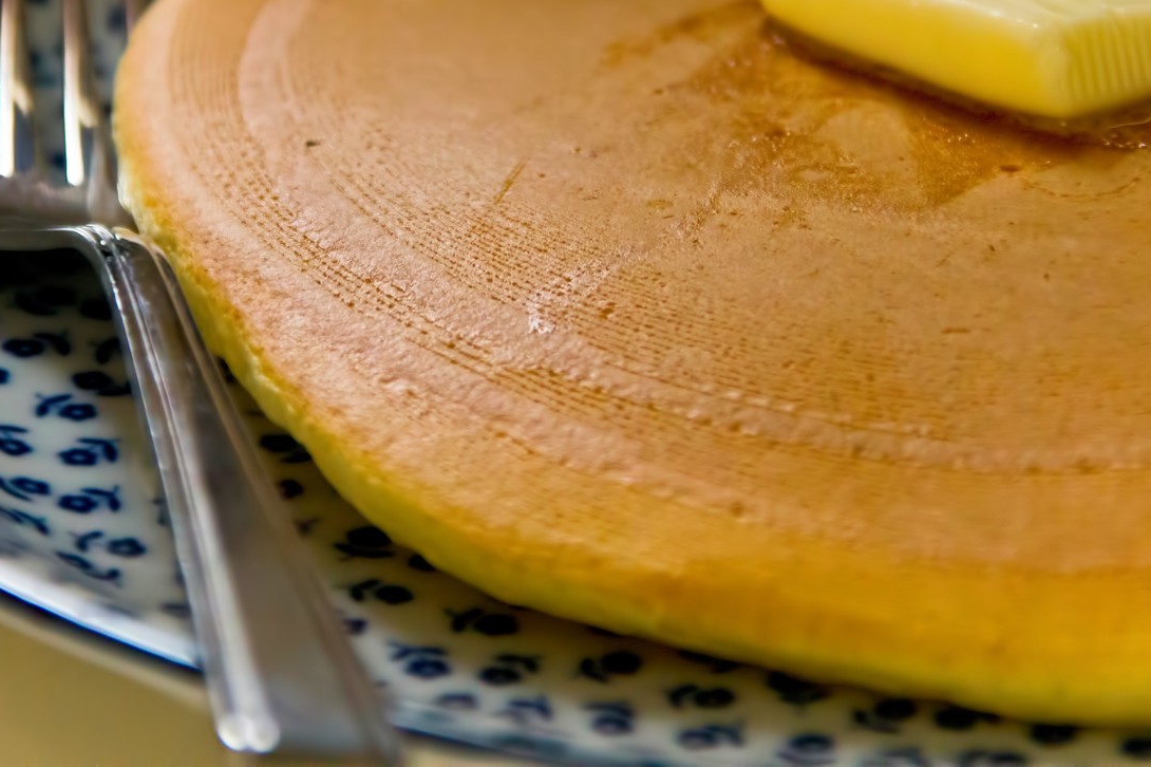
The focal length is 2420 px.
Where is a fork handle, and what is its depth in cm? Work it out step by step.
Position in the image: (239, 541)
Endpoints: (101, 226), (324, 759)
Size in pixels = sqrt((324 - 101)^2 + (759 - 226)^2) = 578 px
Physical size: about 5.1 cm
Distance = focal length * physical size / size in pixels = 2420 * 5.1 / 578 = 21.4 cm
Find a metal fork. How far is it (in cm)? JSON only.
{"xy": [163, 350], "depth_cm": 24.6}
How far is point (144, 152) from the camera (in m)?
0.282
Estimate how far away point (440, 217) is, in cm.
26.6
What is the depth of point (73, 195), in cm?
28.3
